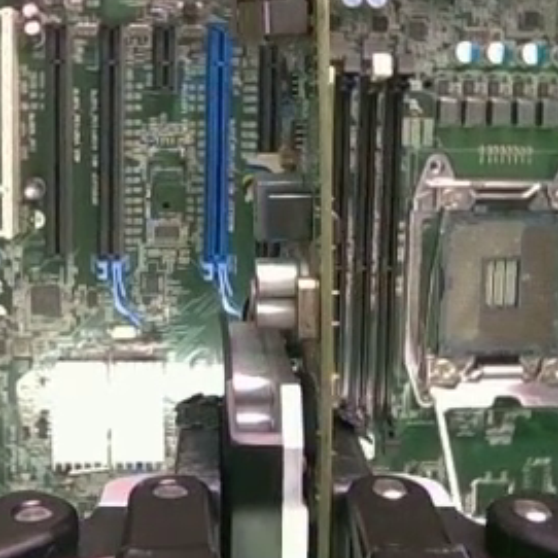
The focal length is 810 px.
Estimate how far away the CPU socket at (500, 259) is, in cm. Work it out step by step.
Physical size ≈ 8.5 cm
Endpoints: (500, 180), (500, 394)
Size in pixels = 394 - 180 = 214 px
Distance from the camera = focal length × physical size / size in pixels = 810 × 8.5 / 214 = 32.2 cm
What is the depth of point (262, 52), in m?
0.309
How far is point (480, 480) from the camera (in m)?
0.332
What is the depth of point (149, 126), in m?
0.313
